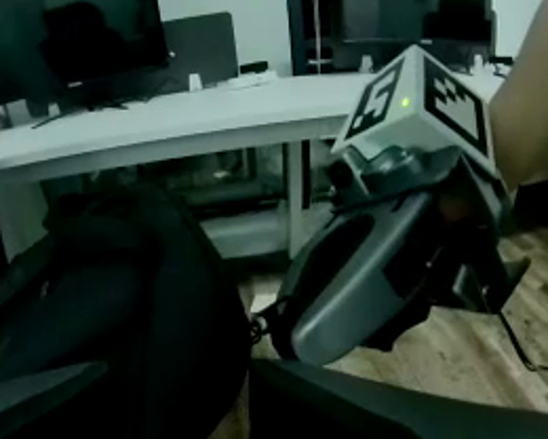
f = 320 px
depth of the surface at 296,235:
1.53 m
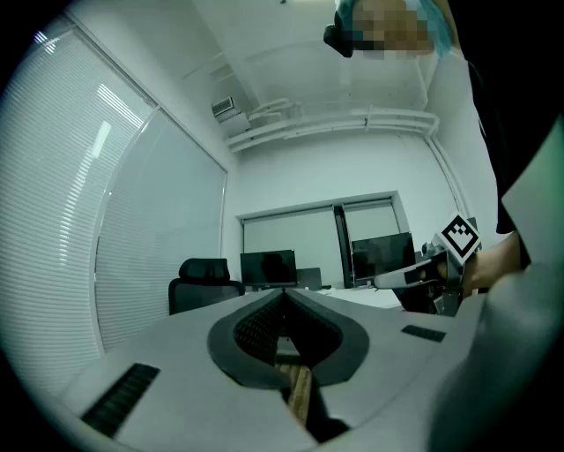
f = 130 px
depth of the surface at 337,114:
1.54 m
